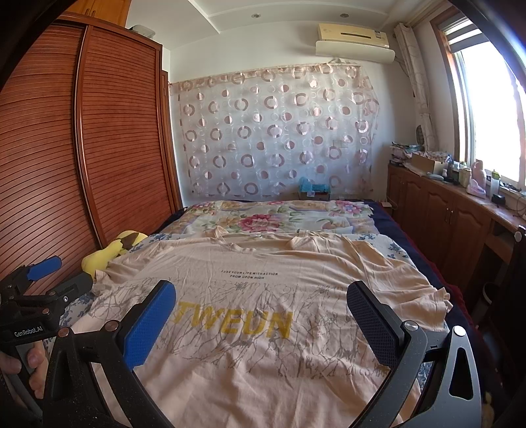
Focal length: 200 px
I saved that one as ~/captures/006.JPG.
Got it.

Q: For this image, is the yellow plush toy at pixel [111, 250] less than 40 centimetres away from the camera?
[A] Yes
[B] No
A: [B] No
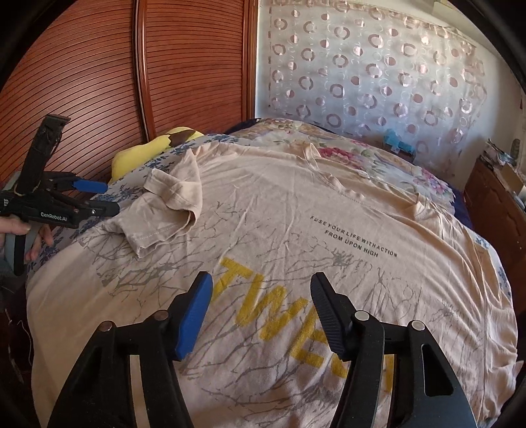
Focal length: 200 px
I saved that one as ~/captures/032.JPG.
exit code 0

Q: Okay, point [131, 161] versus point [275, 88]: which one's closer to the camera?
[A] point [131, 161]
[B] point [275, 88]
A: [A] point [131, 161]
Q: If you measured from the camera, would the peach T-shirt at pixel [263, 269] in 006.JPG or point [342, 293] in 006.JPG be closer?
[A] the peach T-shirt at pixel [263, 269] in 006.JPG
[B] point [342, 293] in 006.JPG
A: [B] point [342, 293] in 006.JPG
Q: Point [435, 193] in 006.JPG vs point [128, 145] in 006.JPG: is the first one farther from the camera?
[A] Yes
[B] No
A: [A] Yes
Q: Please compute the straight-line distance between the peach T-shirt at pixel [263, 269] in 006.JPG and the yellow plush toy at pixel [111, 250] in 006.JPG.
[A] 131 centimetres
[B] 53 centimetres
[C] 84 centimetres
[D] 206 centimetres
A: [B] 53 centimetres
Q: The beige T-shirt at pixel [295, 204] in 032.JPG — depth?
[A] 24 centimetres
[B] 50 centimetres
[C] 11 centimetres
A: [A] 24 centimetres
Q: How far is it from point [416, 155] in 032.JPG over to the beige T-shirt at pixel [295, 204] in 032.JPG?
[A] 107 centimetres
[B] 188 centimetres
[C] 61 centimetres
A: [B] 188 centimetres
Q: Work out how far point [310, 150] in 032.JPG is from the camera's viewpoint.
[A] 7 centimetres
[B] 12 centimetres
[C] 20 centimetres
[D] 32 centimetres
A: [D] 32 centimetres
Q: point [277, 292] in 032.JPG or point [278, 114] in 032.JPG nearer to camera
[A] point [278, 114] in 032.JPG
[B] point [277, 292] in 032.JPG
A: [B] point [277, 292] in 032.JPG
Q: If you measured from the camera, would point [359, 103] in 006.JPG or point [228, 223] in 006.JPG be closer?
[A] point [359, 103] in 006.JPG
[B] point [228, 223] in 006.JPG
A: [B] point [228, 223] in 006.JPG
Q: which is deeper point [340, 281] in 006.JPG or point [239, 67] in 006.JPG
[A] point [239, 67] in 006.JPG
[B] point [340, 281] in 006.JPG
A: [A] point [239, 67] in 006.JPG
